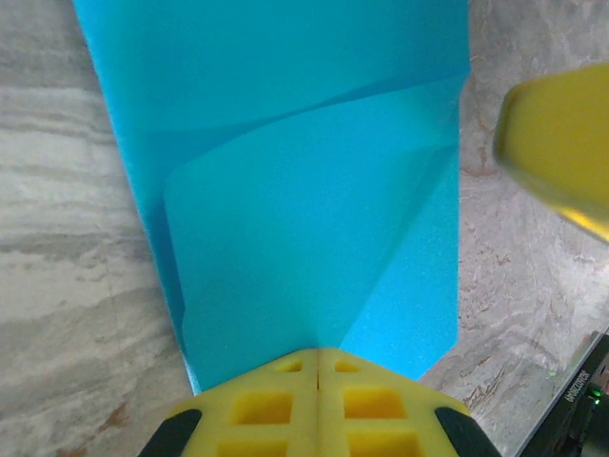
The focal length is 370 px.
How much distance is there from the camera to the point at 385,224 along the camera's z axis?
10.0cm

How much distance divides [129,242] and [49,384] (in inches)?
0.96

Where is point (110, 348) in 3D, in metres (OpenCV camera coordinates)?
(-0.033, 0.020, 0.062)

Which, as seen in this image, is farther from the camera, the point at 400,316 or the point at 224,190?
the point at 400,316

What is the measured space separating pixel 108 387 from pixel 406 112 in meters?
0.089

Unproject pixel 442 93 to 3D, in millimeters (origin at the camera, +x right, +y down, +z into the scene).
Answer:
(38, -38, 105)

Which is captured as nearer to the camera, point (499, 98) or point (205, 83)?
point (205, 83)

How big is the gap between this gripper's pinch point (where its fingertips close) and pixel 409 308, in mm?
39

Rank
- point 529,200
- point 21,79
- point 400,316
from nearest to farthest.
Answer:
point 21,79, point 400,316, point 529,200

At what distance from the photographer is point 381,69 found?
0.088m

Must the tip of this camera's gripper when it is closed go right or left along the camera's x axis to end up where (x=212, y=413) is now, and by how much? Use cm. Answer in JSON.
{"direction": "left", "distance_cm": 1.8}

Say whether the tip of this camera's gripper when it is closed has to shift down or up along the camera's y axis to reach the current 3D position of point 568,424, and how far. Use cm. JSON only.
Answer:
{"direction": "down", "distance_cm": 11.6}

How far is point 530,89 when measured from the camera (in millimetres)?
67

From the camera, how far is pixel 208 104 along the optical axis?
0.063m

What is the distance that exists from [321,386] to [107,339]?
0.039m

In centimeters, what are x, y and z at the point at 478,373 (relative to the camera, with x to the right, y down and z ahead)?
(7.6, 6.5, 16.8)

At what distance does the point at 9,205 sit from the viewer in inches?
1.94

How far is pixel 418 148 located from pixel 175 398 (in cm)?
8.4

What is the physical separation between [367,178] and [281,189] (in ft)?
0.085

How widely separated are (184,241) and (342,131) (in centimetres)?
4.2

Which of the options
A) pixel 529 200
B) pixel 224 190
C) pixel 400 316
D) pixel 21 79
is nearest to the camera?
pixel 21 79

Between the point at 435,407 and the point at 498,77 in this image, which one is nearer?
the point at 435,407

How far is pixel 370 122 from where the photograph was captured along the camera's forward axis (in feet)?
0.292

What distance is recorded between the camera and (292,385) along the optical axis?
0.072 meters

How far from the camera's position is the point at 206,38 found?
0.200 ft

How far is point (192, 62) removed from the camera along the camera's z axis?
0.060 meters

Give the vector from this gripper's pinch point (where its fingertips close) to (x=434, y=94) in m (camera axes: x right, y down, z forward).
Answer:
(0.033, -0.072, 0.010)
